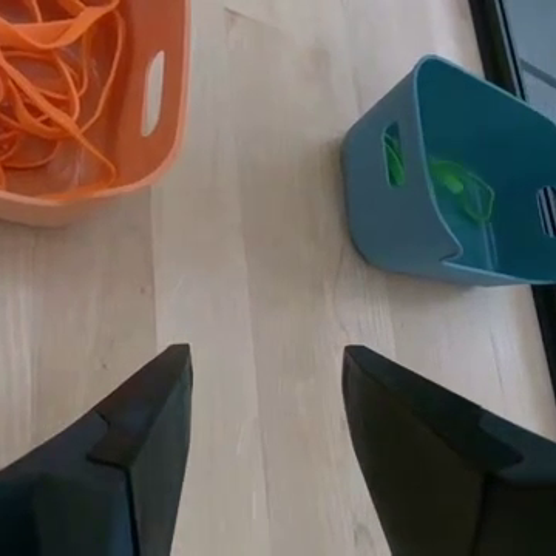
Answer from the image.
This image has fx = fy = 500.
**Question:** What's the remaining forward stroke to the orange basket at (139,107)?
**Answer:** 9.1 cm.

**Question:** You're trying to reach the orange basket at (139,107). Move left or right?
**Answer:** Left.

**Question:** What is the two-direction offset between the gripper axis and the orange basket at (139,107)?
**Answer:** 3.9 cm left, 5.1 cm up.

